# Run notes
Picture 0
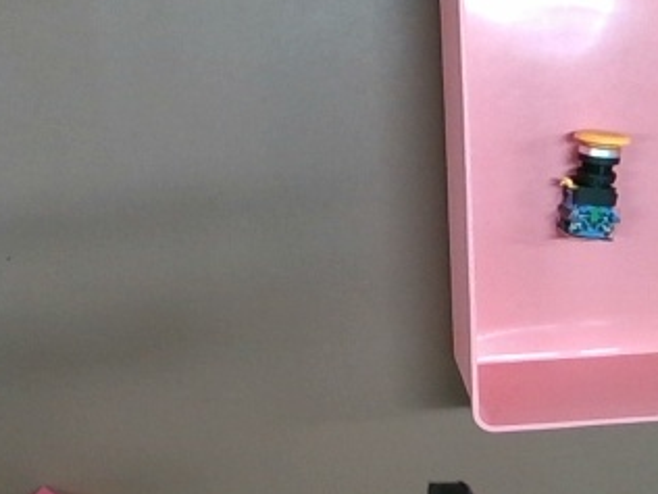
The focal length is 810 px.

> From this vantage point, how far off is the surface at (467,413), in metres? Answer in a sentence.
Its depth is about 0.672 metres.
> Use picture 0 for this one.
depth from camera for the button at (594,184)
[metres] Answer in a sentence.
I'd estimate 0.610 metres.
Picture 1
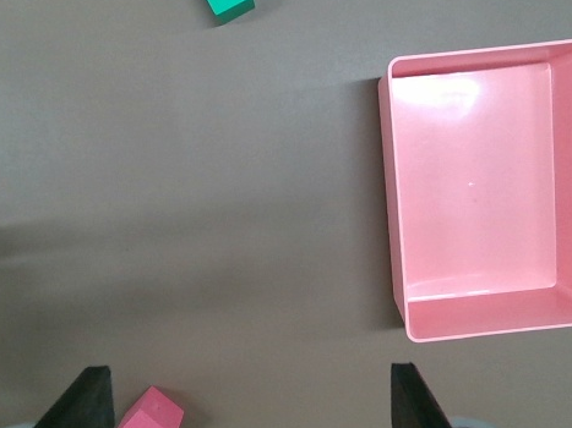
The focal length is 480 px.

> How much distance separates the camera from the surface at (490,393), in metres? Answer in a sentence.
The surface at (490,393) sits about 0.668 metres away.
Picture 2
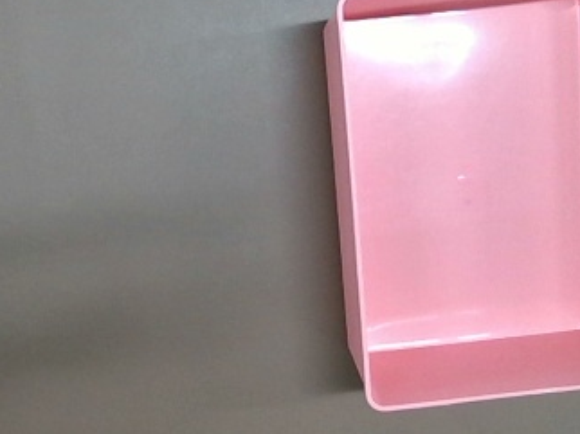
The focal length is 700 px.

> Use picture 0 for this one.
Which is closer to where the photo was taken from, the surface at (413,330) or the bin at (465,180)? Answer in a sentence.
That would be the bin at (465,180).
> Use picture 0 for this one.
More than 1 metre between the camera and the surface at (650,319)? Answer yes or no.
No
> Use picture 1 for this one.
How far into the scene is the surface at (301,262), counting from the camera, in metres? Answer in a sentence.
That's 0.634 metres.
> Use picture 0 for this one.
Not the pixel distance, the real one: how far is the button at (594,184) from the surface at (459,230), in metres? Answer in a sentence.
I'd say 0.108 metres.
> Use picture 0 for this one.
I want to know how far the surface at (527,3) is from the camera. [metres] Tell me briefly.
Depth: 0.603 metres.
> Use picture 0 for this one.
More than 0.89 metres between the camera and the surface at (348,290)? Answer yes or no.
No
